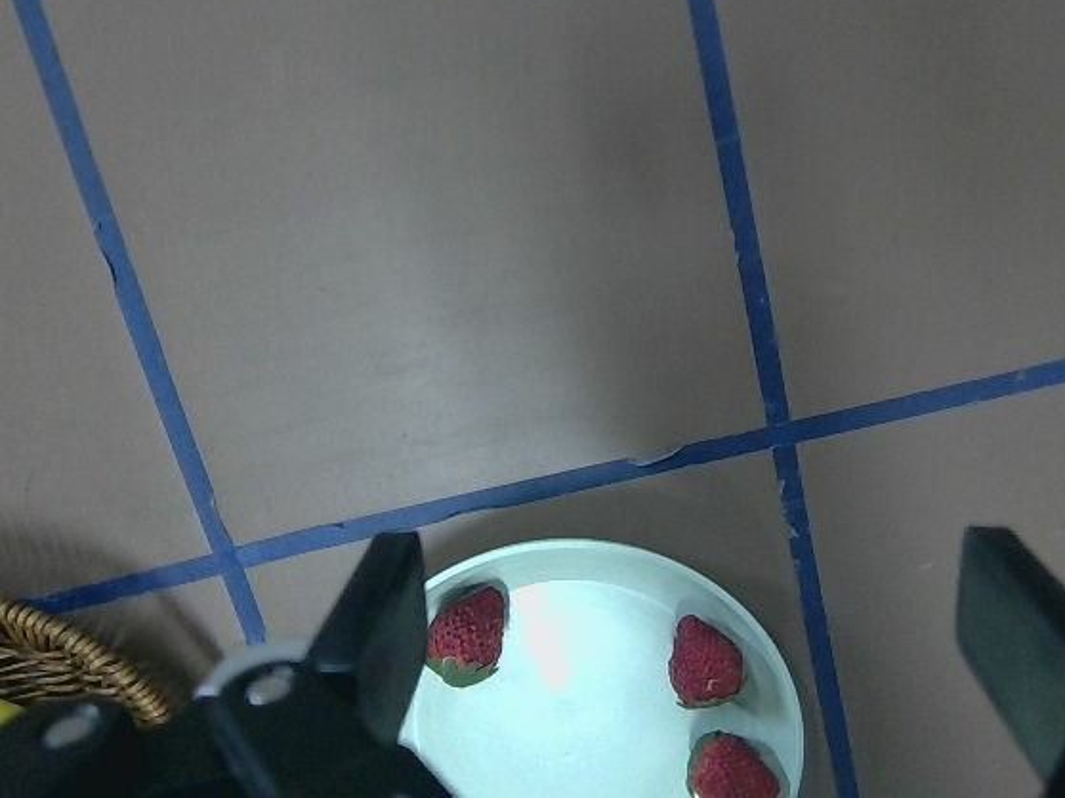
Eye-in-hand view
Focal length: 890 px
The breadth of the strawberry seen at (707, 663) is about 29 mm.
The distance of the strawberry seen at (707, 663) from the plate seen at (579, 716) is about 71 mm.
